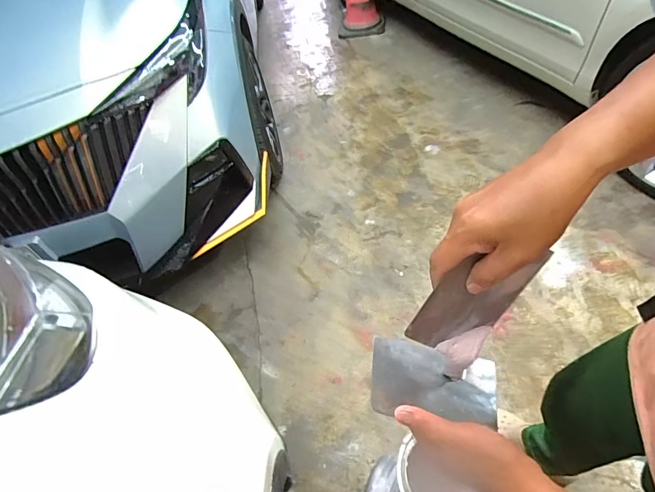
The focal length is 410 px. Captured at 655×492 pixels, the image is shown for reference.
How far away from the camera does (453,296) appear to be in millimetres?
374

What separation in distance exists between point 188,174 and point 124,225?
0.268 m

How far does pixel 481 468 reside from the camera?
35.6 centimetres

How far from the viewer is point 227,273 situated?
5.813 ft

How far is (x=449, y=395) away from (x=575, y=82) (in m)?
1.967

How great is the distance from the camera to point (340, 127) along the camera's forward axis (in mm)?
2482

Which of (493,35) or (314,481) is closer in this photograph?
(314,481)

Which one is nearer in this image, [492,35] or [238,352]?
[238,352]

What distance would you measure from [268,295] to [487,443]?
1.408 metres

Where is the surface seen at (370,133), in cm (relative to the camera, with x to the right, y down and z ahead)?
(25.7, -66.6, 240.9)

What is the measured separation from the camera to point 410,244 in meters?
1.752

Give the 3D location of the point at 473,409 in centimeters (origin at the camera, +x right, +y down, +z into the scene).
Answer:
(15.2, 16.9, 42.3)

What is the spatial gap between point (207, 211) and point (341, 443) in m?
0.935

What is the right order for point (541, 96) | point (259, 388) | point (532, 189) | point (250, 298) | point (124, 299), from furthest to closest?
point (541, 96), point (250, 298), point (259, 388), point (124, 299), point (532, 189)

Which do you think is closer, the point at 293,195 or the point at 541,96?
the point at 293,195

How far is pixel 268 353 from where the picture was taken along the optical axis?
151.0 cm

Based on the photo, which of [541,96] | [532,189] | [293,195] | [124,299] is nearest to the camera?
[532,189]

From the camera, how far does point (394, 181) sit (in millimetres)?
2028

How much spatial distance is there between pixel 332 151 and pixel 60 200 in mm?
1391

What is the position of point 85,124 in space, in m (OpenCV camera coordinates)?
(-0.689, -0.345, 1.159)

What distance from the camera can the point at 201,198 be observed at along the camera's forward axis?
1490mm

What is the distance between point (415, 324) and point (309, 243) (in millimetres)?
1495

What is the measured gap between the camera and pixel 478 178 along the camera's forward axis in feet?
6.445
